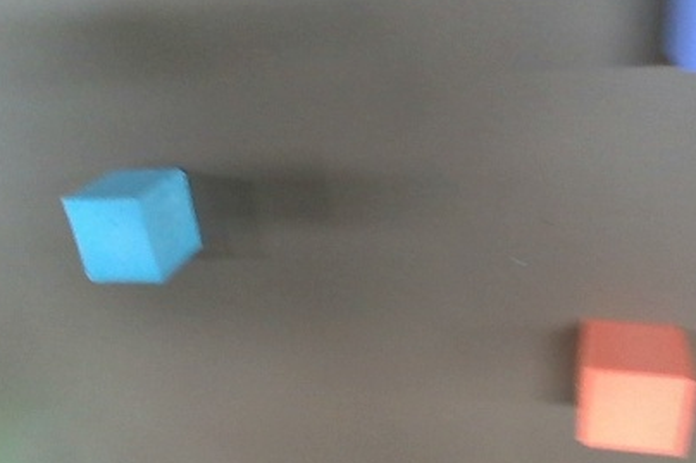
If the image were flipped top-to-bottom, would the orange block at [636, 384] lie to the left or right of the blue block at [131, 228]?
right
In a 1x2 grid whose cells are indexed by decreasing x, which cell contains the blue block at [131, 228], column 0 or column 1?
column 1
